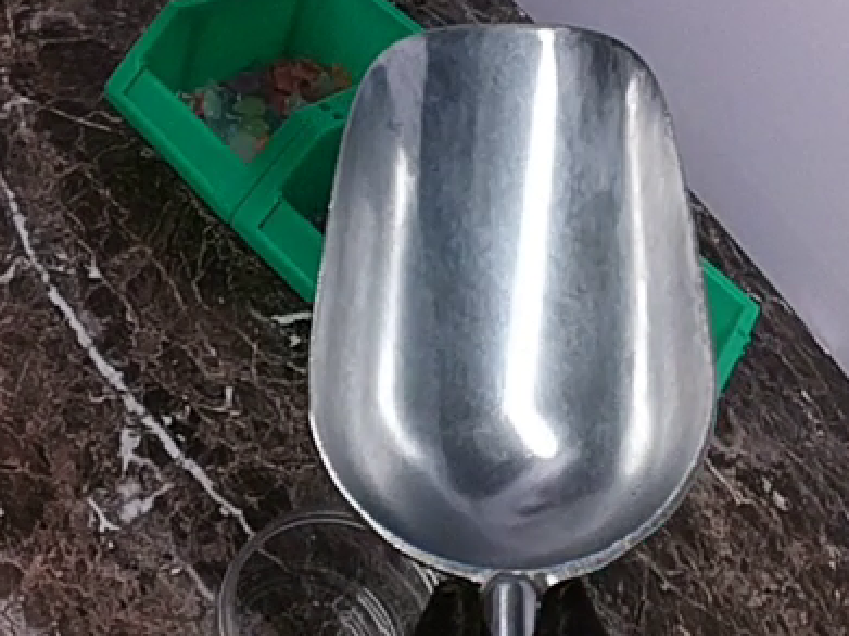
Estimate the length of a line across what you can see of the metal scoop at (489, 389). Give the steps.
Actual size ~ 5.6 cm
Edge pixels: (311, 389), (713, 389)
Size in pixels = 713 - 311 = 402 px
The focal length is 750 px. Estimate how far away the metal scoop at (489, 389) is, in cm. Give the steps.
Distance = focal length * actual size / size in pixels = 750 * 5.6 / 402 = 10.4 cm
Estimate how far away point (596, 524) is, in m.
0.090
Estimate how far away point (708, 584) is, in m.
0.369
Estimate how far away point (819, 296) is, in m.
0.600
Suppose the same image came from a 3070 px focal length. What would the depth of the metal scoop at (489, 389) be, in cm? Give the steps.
Distance = focal length * actual size / size in pixels = 3070 * 5.6 / 402 = 42.8 cm
